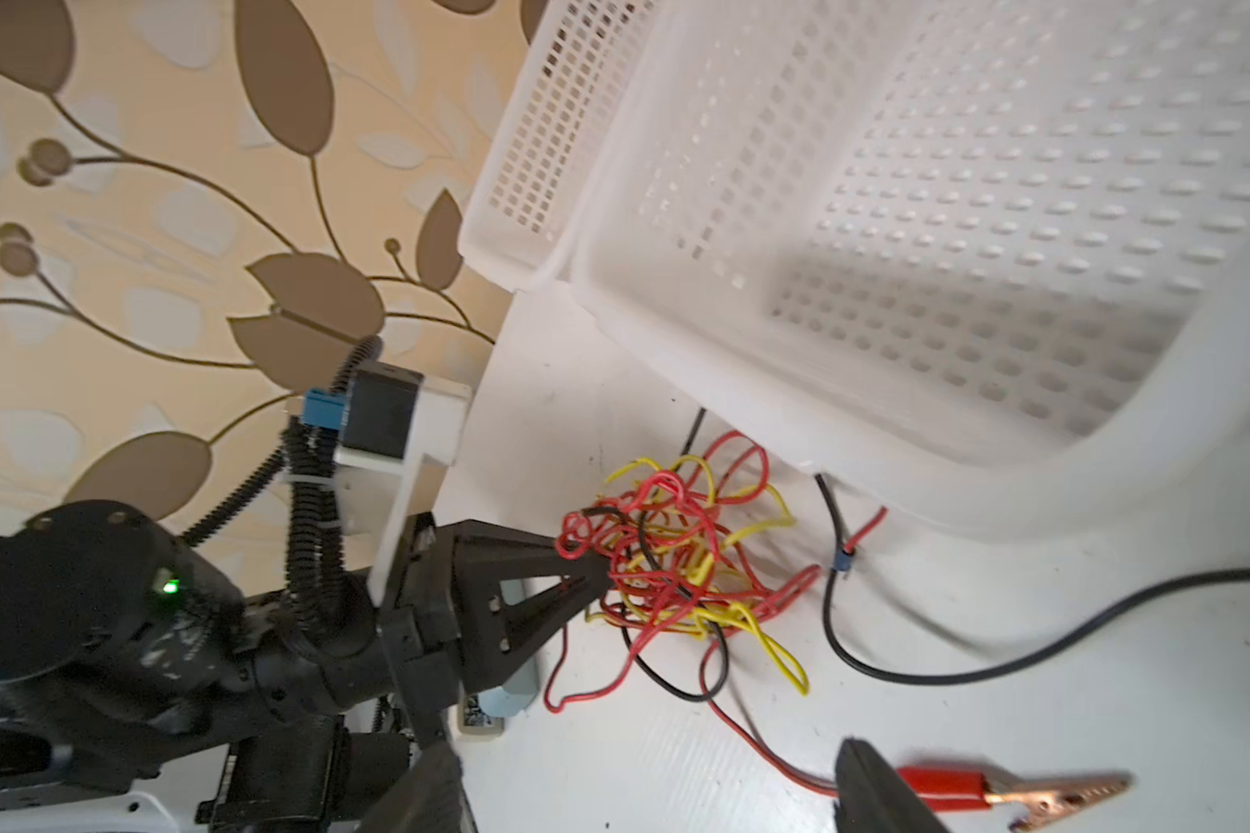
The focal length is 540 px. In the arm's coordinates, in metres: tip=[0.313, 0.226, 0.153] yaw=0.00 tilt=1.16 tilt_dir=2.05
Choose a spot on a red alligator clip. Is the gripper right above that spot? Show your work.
Red alligator clip: at (1025, 794)
Where the gripper would land: (949, 771)
Gap right in the picture ≈ 0.020 m
Gap up in the picture ≈ -0.006 m
Picture right, in the arm's axes = (cos(yaw), sin(yaw)) = (cos(0.00), sin(0.00)) = (1.000, 0.000)
Picture up, in the arm's axes = (-sin(yaw), cos(yaw)) = (0.000, 1.000)
Move = gap right * picture right + gap up * picture up = 0.020 * (1.000, 0.000) + (-0.006) * (0.000, 1.000) = (0.020, -0.006) m
New position = tip + move = (0.313, 0.226) + (0.020, -0.006) = (0.333, 0.220) m
Length of the move = sqrt(0.020^2 + (-0.006)^2) = 0.021 m
Lined up (within 0.02 m)? 0.021 >= 0.02, so no
